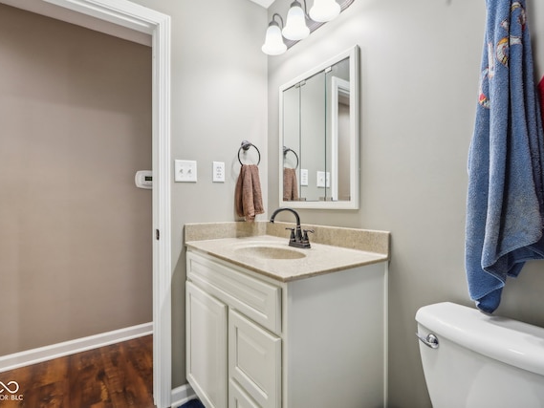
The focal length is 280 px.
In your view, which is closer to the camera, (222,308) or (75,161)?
(222,308)

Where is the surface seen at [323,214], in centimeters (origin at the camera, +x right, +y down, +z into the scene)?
(28, 6, 147)

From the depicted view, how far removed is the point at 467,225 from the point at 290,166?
1.08m

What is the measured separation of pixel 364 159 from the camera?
48.7 inches

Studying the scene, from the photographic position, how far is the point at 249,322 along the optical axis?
993mm

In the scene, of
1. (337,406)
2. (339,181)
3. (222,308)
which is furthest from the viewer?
(339,181)

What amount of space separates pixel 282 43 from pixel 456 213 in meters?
1.31

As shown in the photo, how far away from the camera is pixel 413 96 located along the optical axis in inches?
41.1

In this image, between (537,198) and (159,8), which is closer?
(537,198)

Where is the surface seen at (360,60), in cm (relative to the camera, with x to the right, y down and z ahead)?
(40, -64, 125)

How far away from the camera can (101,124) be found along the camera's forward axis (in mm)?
2159

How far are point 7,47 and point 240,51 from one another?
58.1 inches

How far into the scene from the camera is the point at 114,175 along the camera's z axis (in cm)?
220

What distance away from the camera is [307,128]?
1.60 metres

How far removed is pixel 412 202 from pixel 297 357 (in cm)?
69

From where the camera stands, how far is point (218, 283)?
120 cm

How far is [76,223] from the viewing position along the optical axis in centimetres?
207

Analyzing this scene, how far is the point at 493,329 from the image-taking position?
0.70 meters

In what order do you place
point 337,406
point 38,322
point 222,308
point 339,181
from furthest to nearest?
point 38,322 → point 339,181 → point 222,308 → point 337,406

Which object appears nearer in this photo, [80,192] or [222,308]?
[222,308]

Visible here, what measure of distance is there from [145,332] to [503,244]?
2.48 metres

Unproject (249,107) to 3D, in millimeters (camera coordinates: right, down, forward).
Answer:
(-144, -623, 1822)

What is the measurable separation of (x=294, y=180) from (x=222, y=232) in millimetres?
536
